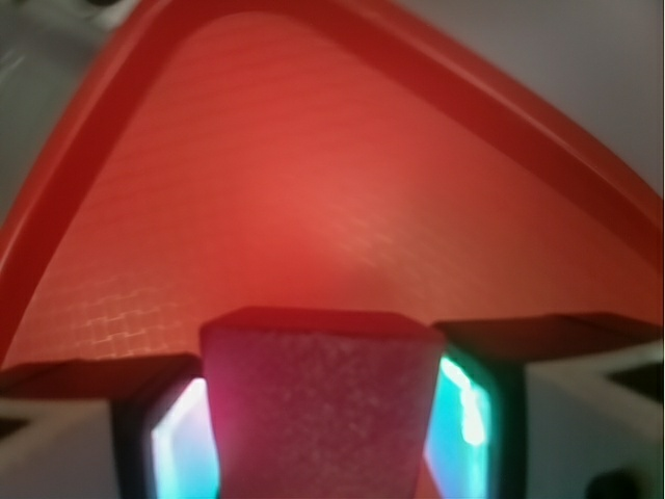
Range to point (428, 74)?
12.5 cm
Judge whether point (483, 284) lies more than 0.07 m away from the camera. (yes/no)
yes
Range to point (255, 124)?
13.5 cm
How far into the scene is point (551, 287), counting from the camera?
13.3 cm
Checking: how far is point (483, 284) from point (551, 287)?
2.8 cm
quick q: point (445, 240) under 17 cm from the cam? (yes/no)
yes
